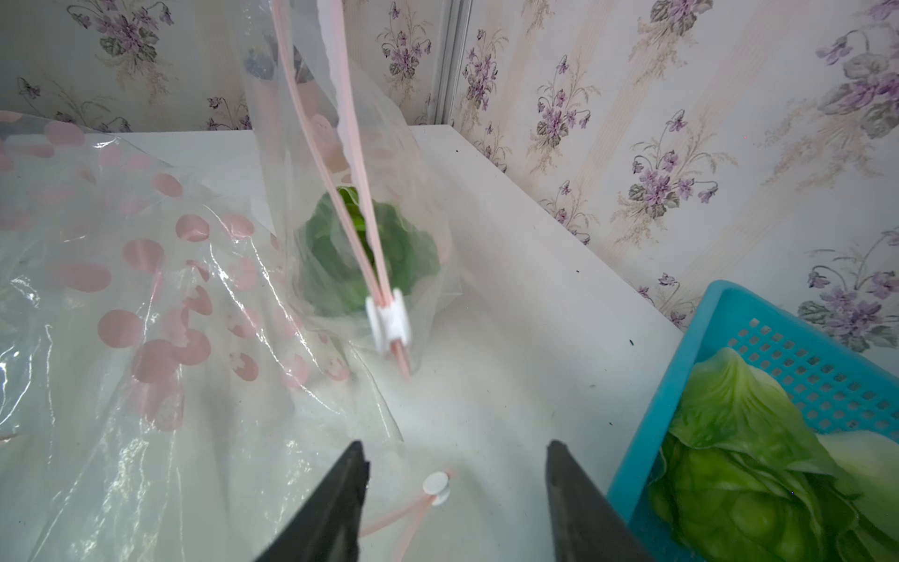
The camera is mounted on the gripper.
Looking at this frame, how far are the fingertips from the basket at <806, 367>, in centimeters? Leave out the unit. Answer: 42.8
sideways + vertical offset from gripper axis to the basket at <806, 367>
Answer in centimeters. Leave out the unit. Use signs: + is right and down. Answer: [36.0, 13.2]
